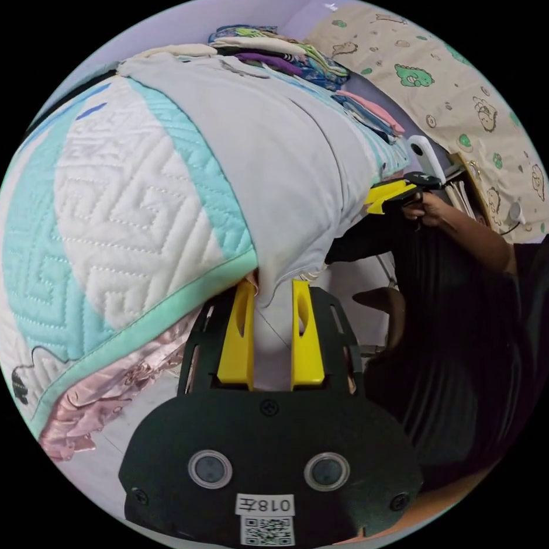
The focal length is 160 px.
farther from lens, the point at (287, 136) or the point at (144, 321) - the point at (287, 136)
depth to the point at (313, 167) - 146mm
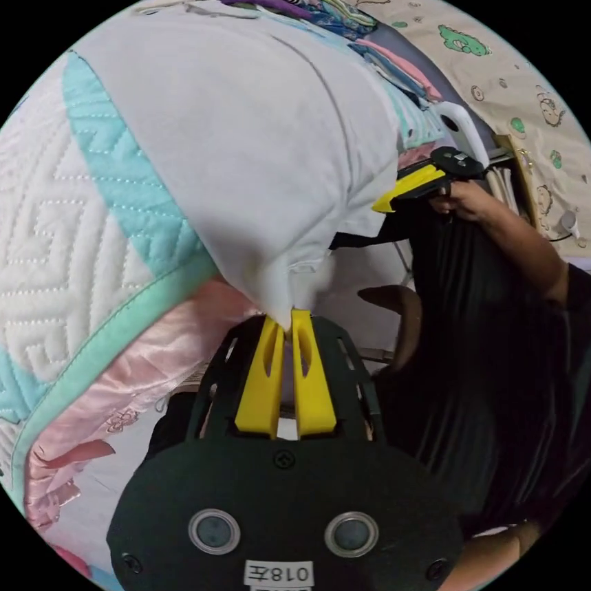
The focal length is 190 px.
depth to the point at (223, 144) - 77mm
